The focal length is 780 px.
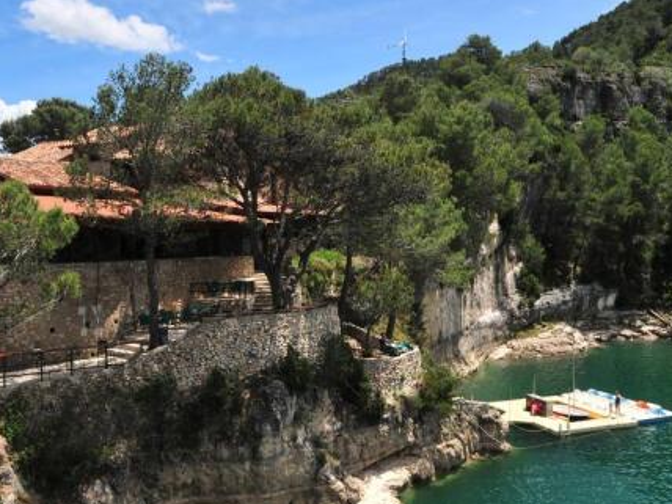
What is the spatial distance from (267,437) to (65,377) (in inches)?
306

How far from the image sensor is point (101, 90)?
94.7 feet

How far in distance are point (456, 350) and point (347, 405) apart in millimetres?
24575

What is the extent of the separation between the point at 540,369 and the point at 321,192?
3155 centimetres

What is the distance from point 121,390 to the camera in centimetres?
2722

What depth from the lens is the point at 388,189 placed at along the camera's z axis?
112 feet

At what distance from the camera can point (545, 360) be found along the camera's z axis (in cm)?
6253

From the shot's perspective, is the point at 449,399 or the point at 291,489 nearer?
the point at 291,489

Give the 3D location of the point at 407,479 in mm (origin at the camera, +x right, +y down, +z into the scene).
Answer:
(3079, 9777, 33626)

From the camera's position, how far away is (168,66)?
96.8ft

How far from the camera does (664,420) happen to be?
4480 cm

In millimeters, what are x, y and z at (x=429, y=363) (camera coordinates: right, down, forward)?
(4884, 5813, 40669)

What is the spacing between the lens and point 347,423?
109 feet

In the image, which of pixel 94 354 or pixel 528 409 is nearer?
pixel 94 354

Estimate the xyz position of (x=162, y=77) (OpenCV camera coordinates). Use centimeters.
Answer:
(-650, -654, 2937)

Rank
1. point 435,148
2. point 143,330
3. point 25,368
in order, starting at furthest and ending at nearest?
point 435,148
point 143,330
point 25,368

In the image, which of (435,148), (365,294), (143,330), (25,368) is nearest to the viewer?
(25,368)

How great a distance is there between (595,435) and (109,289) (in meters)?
27.2

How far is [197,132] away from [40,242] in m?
9.72

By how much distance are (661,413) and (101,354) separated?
106 ft

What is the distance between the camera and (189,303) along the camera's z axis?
36077 mm

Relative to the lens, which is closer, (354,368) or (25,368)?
(25,368)

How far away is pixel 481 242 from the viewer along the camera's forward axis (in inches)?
2392
